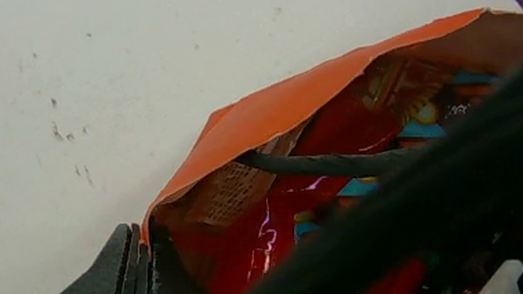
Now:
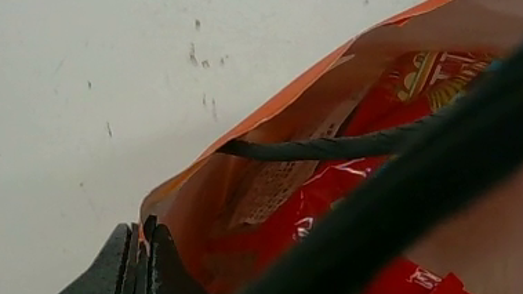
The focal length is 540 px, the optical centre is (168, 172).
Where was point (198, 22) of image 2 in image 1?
[53, 101]
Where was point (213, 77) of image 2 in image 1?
[80, 148]
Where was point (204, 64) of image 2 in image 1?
[69, 137]
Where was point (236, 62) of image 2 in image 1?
[98, 128]
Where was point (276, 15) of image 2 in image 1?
[123, 77]
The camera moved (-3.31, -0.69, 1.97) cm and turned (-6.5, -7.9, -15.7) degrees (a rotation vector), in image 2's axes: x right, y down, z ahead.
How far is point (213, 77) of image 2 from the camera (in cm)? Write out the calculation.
Match in image 1: (80, 148)
Lens distortion: small
With the camera's turn undone = (80, 148) rotated by (6.5, 7.9, 15.7) degrees = (172, 74)
Parallax in x = 172 - 213 = -41 px
Pixels from centre = 172 - 168 = 4 px
Depth = (focal length × move right - pixels from centre × move ahead) / parallax = (540 × (-3.31) - 4 × 1.97) / (-41) = (-1787.4 - 7.88) / (-41) = -1795.28 / (-41) = 43.8 cm
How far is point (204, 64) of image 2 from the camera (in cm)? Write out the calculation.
Match in image 1: (69, 137)
Lens distortion: small
With the camera's turn undone = (69, 137) rotated by (6.5, 7.9, 15.7) degrees = (164, 61)
Parallax in x = 164 - 204 = -40 px
Pixels from centre = 164 - 168 = -4 px
Depth = (focal length × move right - pixels from centre × move ahead) / parallax = (540 × (-3.31) - (-4) × 1.97) / (-40) = (-1787.4 - (-7.88)) / (-40) = -1779.52 / (-40) = 44.5 cm
